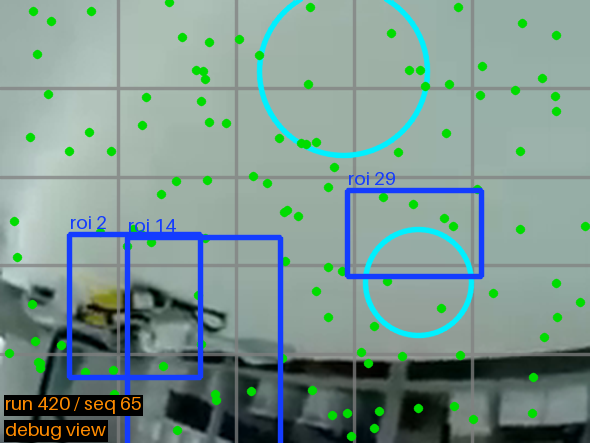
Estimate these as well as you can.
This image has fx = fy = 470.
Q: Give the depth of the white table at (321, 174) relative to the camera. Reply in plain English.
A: I'd estimate 28.7 centimeters.
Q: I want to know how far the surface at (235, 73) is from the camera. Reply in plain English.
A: Looks like 21.2 centimeters.
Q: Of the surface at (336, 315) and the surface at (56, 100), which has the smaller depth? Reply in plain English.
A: Pretty sure it's the surface at (56, 100).
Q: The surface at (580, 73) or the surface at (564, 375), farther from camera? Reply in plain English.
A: The surface at (564, 375) lies farther out.
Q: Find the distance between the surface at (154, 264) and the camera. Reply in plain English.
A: Around 58.8 centimeters.
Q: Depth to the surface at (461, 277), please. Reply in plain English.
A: Around 42.0 centimeters.
